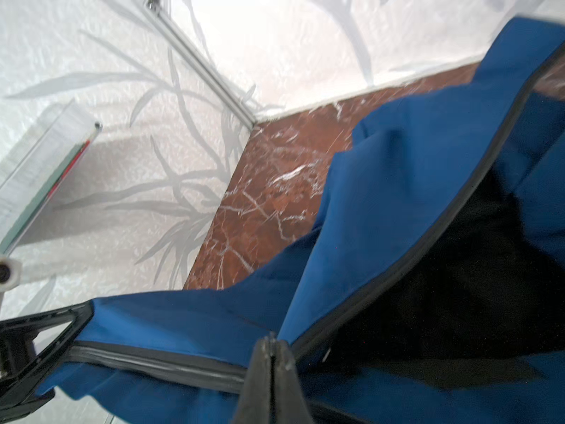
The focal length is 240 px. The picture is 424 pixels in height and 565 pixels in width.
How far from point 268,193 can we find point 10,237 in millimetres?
457

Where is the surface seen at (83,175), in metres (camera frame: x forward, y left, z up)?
(0.488, 0.429, 0.075)

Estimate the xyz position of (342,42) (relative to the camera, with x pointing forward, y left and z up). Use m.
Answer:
(0.494, -0.120, 0.322)

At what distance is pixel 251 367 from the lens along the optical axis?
0.249 feet

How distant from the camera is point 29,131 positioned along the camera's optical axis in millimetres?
419

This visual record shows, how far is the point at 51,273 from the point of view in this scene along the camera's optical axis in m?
0.459

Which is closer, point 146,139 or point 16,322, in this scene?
point 16,322

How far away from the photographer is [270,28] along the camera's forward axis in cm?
51.5

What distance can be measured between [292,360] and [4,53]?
664 millimetres

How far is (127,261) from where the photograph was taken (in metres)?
0.562

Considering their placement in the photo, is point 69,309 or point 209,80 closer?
point 69,309

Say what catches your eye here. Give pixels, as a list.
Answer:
- zipper (159, 361)

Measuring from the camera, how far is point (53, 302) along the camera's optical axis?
18.31 inches

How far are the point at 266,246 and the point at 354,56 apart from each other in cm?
41.4

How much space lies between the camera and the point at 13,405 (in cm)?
17.1

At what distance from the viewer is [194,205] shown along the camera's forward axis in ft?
2.245

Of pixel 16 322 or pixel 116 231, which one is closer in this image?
pixel 16 322

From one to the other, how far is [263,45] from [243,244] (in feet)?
1.427
